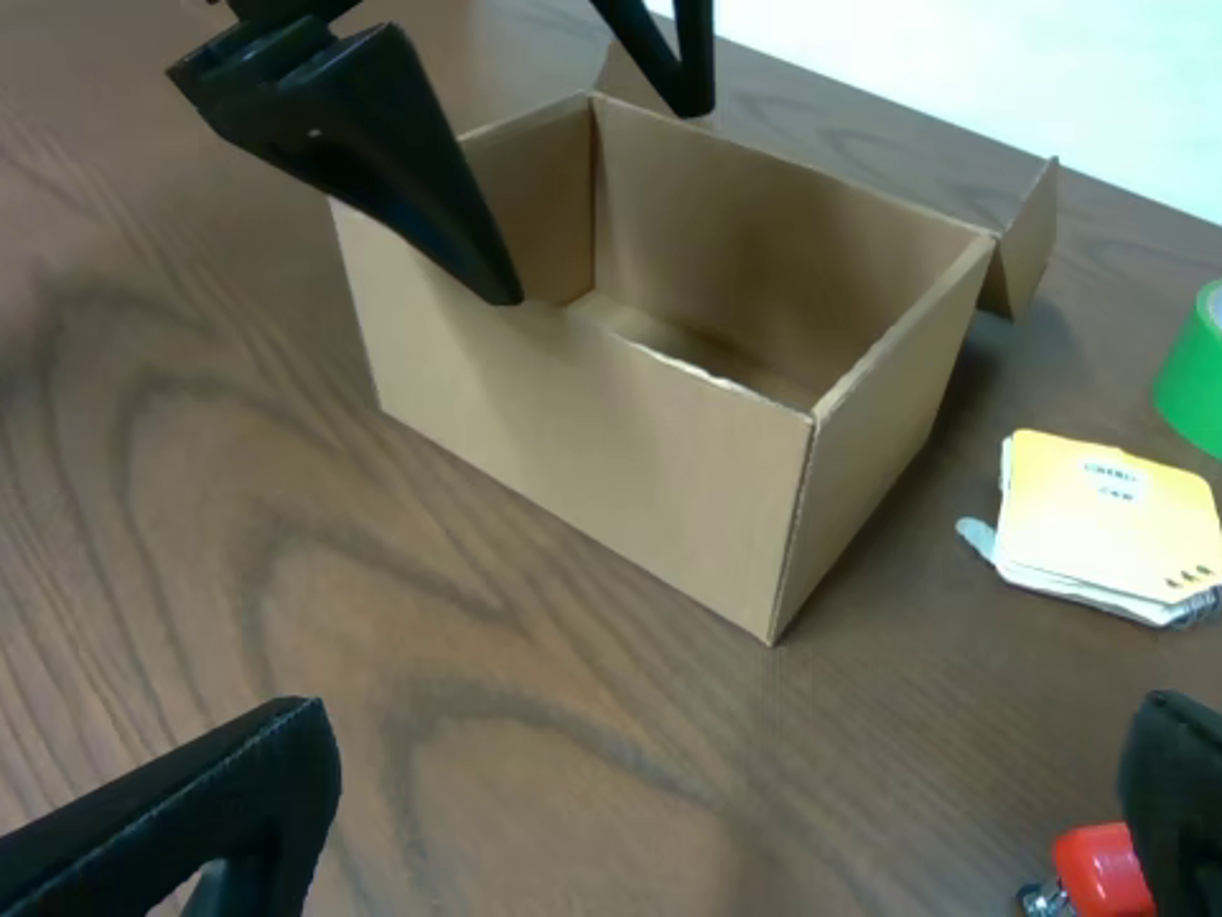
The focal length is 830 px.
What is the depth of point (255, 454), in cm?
32.1
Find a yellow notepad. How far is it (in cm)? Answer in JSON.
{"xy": [1106, 538], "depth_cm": 30.0}
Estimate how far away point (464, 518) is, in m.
0.306
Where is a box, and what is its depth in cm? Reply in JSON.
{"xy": [693, 398], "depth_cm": 23.5}
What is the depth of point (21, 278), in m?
0.392
